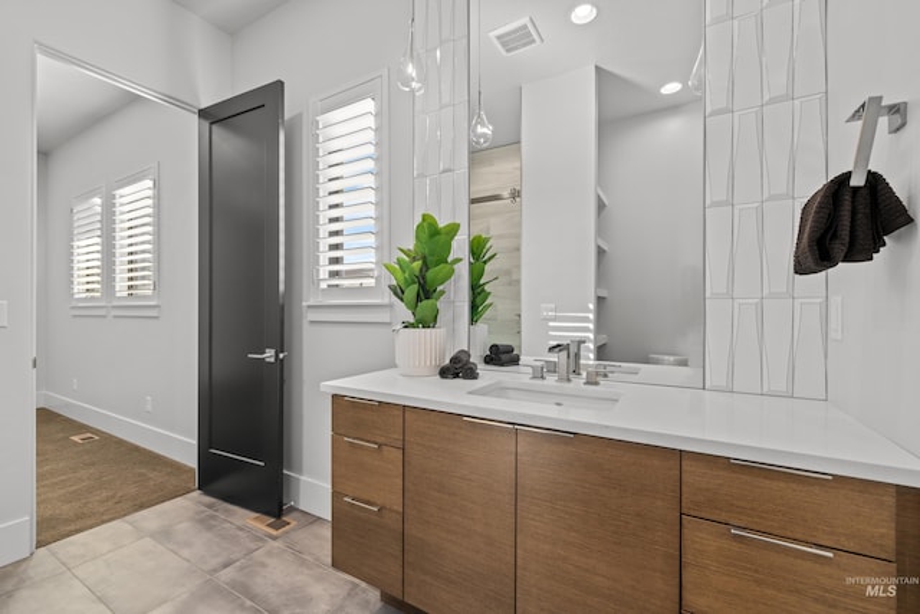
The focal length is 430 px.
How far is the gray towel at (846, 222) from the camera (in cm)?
100.4
